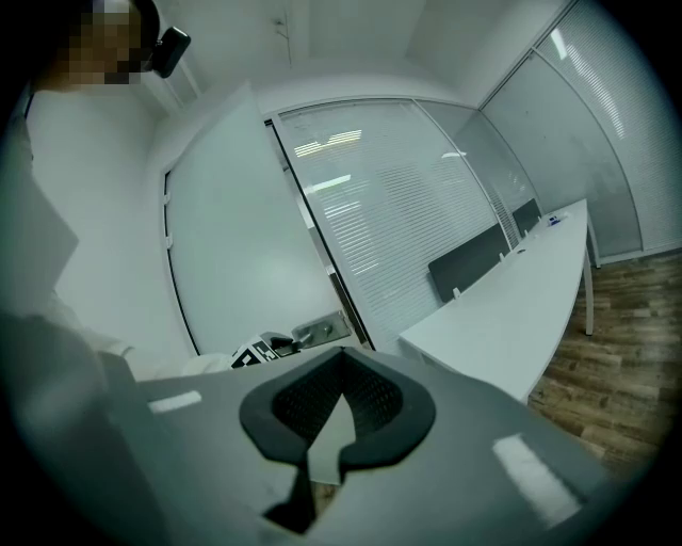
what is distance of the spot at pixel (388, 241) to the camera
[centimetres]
~79.2 centimetres.
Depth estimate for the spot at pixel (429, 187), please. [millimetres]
~860 millimetres.
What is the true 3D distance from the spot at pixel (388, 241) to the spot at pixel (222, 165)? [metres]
~1.068 metres.
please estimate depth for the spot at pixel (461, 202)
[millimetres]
~877 millimetres.
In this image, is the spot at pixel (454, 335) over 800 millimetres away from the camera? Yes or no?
No.
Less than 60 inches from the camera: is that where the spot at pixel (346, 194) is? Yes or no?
Yes.
